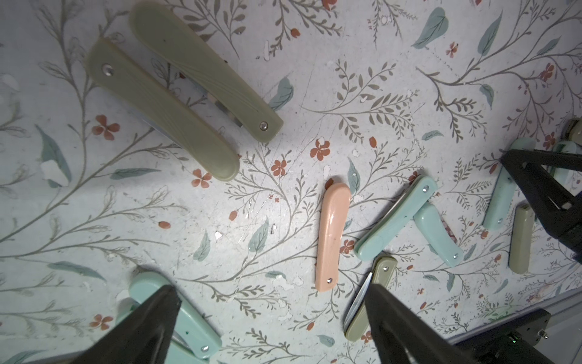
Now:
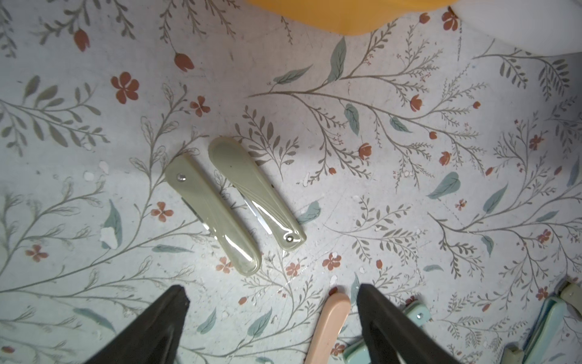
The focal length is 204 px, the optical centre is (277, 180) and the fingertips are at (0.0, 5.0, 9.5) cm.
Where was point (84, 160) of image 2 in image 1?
out of view
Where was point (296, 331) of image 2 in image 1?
[300, 237]
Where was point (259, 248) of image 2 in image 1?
[233, 150]
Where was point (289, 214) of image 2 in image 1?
[256, 96]
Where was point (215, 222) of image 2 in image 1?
[172, 125]
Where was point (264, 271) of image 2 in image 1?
[247, 176]
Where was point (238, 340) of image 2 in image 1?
[241, 259]
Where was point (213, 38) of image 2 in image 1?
out of view
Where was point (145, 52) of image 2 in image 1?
out of view
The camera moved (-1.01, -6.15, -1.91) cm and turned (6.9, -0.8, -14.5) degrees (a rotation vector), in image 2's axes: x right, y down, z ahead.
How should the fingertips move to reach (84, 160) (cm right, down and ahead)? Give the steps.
Same point in image 1: out of view, so can't triangulate
Depth ≈ 13.4 cm
Right of the camera = (x − centre x) × depth ÷ focal length = (84 − 277) × 13.4 ÷ 204 = -12.7 cm
Down from the camera = (y − centre y) × depth ÷ focal length = (160 − 180) × 13.4 ÷ 204 = -1.3 cm
Offset = (right, down, depth) − fingertips = (-12.7, -1.3, 13.4) − (0.0, 5.0, 9.5) = (-12.7, -6.3, 3.9) cm
Between the fingers? no
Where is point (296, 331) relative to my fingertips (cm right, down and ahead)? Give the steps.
Same point in image 1: (300, 237)
Lens distortion: small, but non-square pixels can throw off triangulation
Depth ≈ 19.3 cm
Right of the camera ≈ 1.9 cm
Down from the camera ≈ 13.4 cm
Offset = (right, down, depth) − fingertips = (1.9, 13.4, 19.3) − (0.0, 5.0, 9.5) = (1.9, 8.4, 9.8) cm
Between the fingers? no
